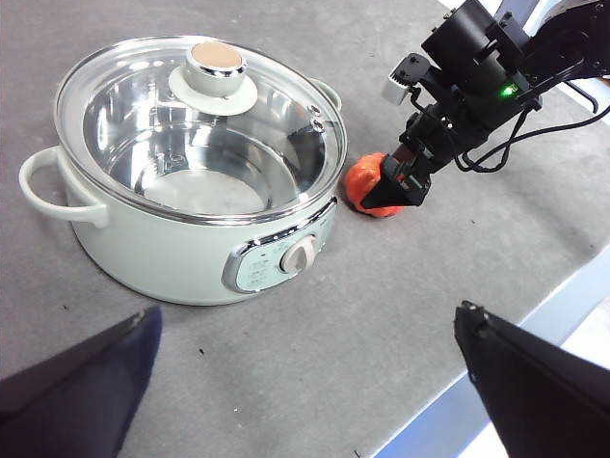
In camera coordinates, the lid knob at (x=215, y=65) has a depth of 332 millimetres.
The segment joining the lid knob at (x=215, y=65) and the surface at (x=243, y=99) has a length of 35 millimetres.
Checking the surface at (x=369, y=270) against the surface at (x=243, y=99), the farther from the camera turns out to be the surface at (x=369, y=270).
The surface at (x=480, y=378) lies at a distance from the surface at (x=17, y=312) of about 391 millimetres.
In this image, the depth of the surface at (x=311, y=390) is roughly 391 millimetres.
